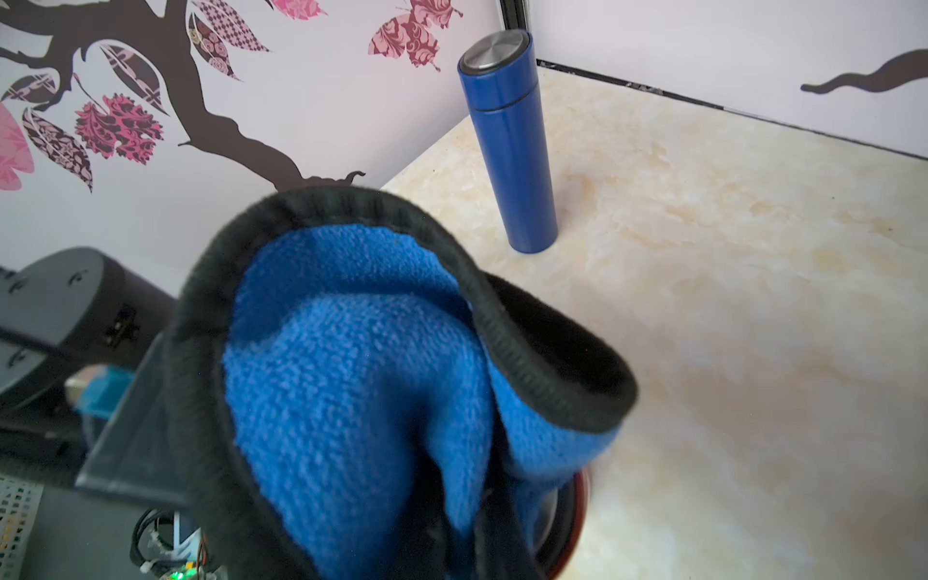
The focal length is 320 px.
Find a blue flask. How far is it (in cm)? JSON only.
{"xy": [498, 69], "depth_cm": 25.4}
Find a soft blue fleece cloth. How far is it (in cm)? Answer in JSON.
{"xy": [362, 375], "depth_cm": 6.9}
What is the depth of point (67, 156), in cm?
41.7
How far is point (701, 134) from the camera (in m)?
0.43
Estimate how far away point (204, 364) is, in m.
0.07
